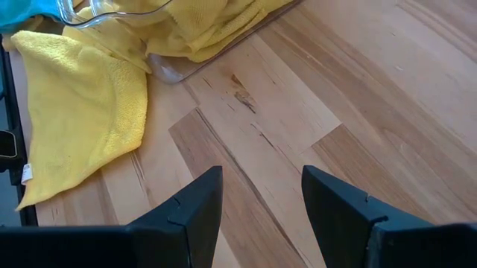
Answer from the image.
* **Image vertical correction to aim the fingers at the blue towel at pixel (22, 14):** Up
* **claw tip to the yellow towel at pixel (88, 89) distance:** 25 centimeters
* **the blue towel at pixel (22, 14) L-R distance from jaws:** Left 33 centimeters
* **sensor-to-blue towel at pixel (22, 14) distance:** 34 centimeters
